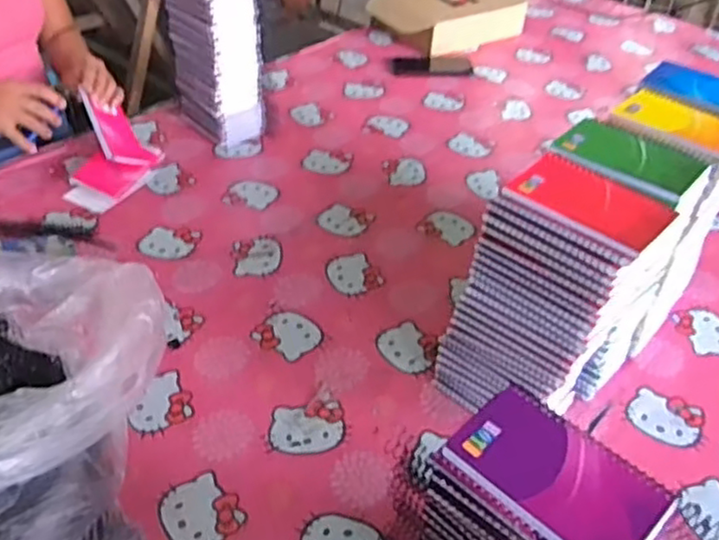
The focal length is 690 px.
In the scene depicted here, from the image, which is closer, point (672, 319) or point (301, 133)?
point (672, 319)

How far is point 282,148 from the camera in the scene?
1235 mm

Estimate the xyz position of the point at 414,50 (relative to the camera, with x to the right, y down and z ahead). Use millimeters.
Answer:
(119, -480, 1534)

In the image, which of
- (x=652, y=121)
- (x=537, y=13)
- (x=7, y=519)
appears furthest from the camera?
(x=537, y=13)

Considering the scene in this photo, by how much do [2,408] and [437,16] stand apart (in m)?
1.287

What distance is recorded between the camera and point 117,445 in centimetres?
62.8

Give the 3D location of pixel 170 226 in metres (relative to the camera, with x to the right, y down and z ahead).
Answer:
(-0.283, -0.065, 1.032)

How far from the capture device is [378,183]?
45.16 inches

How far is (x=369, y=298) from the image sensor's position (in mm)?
936

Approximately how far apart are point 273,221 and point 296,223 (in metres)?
0.035

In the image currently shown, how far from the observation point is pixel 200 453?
0.732 metres

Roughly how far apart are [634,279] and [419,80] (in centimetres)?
85.1

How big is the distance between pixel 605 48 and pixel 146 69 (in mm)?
1574

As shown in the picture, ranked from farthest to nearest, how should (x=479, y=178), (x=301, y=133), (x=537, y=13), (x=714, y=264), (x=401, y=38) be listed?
(x=537, y=13), (x=401, y=38), (x=301, y=133), (x=479, y=178), (x=714, y=264)

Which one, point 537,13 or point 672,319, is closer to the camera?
point 672,319

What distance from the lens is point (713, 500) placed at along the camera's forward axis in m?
0.730

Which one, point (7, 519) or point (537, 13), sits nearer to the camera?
point (7, 519)

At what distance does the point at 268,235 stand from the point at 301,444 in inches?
14.69

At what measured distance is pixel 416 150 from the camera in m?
1.238

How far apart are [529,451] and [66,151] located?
0.987 m

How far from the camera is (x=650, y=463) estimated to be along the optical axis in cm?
76.0

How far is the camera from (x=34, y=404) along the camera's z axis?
0.548m

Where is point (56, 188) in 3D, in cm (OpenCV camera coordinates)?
(-48.7, -13.1, 110.8)
